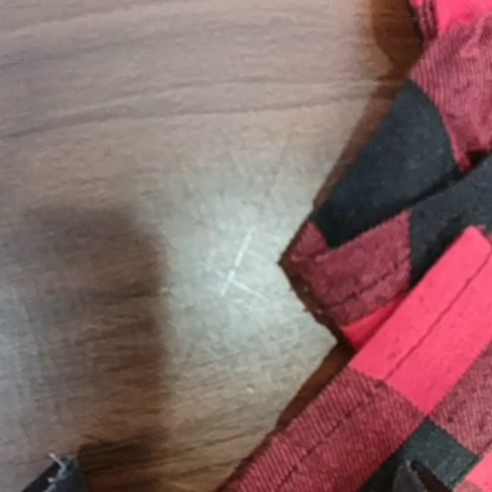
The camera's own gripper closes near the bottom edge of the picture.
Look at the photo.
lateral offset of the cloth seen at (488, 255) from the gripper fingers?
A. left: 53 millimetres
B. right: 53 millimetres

B

